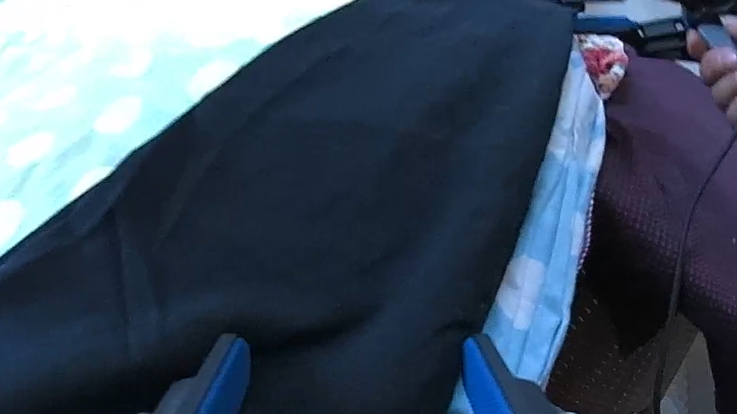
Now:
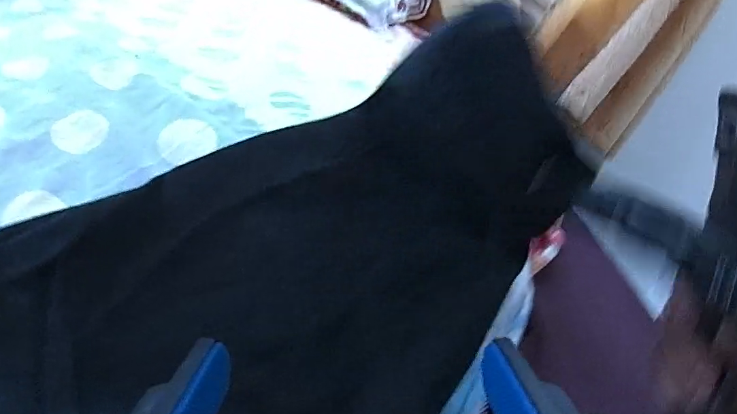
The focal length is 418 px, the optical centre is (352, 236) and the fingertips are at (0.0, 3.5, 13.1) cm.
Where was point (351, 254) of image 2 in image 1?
[382, 105]
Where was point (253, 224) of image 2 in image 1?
[283, 113]
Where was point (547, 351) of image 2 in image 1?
[643, 163]
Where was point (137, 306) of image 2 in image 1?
[194, 212]
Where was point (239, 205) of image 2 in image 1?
[267, 103]
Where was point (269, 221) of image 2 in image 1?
[296, 105]
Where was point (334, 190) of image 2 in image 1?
[349, 60]
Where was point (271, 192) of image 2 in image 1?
[294, 83]
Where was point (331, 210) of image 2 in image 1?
[352, 76]
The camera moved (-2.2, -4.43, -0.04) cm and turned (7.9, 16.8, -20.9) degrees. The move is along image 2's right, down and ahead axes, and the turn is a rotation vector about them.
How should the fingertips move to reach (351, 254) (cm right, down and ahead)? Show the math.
Same point in image 1: (382, 105)
Lens distortion: small
Without the rotation = (382, 105) rotated by (-7.9, -16.8, 20.9) degrees = (295, 161)
Shift in y = 161 - 254 = -93 px
Pixels from centre = 161 - 236 = -75 px
Depth = (focal length * move down - pixels from centre * move ahead) / shift = (418 * (-4.43) - (-75) * (-0.04)) / (-93) = (-1851.74 - 3) / (-93) = -1854.74 / (-93) = 19.9 cm
Right of the camera = (x - centre x) * depth / focal length = (351 - 352) * 19.9 / 418 = 0.0 cm
Down from the camera = (y - centre y) * depth / focal length = (254 - 236) * 19.9 / 418 = 0.9 cm
From the fingertips = (right, down, depth) - fingertips = (0.0, 0.9, 19.9) - (0.0, 3.5, 13.1) = (0.0, -2.6, 6.8) cm
Between the fingers? no
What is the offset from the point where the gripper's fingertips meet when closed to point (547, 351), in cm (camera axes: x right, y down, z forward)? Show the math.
Same point in image 1: (643, 163)
Lens distortion: too large to triangulate
Depth by eye ~ 29.0 cm
Right of the camera ~ 15.1 cm
Down from the camera ~ 9.0 cm
From the fingertips = (right, down, depth) - fingertips = (15.1, 9.0, 29.0) - (0.0, 3.5, 13.1) = (15.1, 5.5, 15.9) cm
Between the fingers? no
